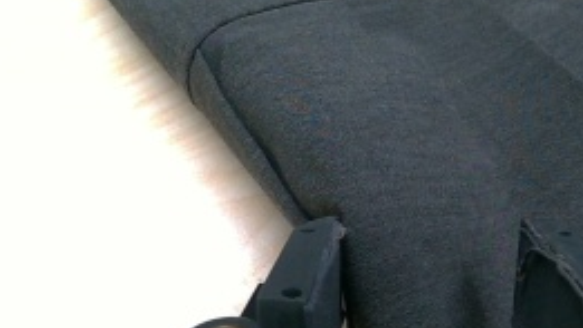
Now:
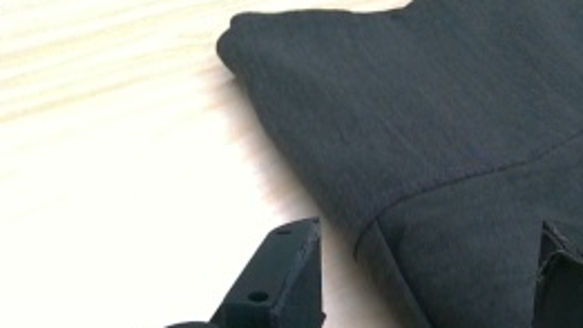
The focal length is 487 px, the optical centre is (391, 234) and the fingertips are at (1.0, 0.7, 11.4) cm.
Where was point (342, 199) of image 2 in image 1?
[170, 39]
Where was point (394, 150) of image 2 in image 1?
out of view
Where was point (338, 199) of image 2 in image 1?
[167, 40]
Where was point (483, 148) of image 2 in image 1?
out of view
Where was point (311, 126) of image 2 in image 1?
out of view
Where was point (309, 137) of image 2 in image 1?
out of view
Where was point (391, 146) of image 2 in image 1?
out of view
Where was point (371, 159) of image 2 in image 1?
out of view
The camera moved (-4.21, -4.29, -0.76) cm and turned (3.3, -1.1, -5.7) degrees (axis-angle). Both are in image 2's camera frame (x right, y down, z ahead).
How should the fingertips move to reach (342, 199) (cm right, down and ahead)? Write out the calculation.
In image 1: (170, 39)
Lens distortion: small
Without the rotation = (170, 39) rotated by (-3.3, 1.1, 5.7) degrees = (204, 53)
Disparity in y = 53 - 199 = -146 px
Pixels from centre = 53 - 234 = -181 px
Depth = (focal length · move down - pixels from centre · move ahead) / disparity = (487 · (-4.29) - (-181) · (-0.76)) / (-146) = (-2089.23 - 137.56) / (-146) = -2226.79 / (-146) = 15.3 cm
Right of the camera = (x - centre x) · depth / focal length = (342 - 391) · 15.3 / 487 = -1.5 cm
Down from the camera = (y - centre y) · depth / focal length = (199 - 234) · 15.3 / 487 = -1.1 cm
From the fingertips = (right, down, depth) - fingertips = (-1.5, -1.1, 15.3) - (1.0, 0.7, 11.4) = (-2.5, -1.8, 3.9) cm
Would the fingertips close on that exact spot? no
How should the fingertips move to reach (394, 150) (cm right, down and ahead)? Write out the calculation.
In image 1: out of view, so can't triangulate
Depth ≈ 17.5 cm
Right of the camera = (x - centre x) · depth / focal length = (394 - 391) · 17.5 / 487 = 0.1 cm
Down from the camera = (y - centre y) · depth / focal length = (150 - 234) · 17.5 / 487 = -3.0 cm
From the fingertips = (right, down, depth) - fingertips = (0.1, -3.0, 17.5) - (1.0, 0.7, 11.4) = (-0.9, -3.7, 6.1) cm
Would the fingertips close on that exact spot? no
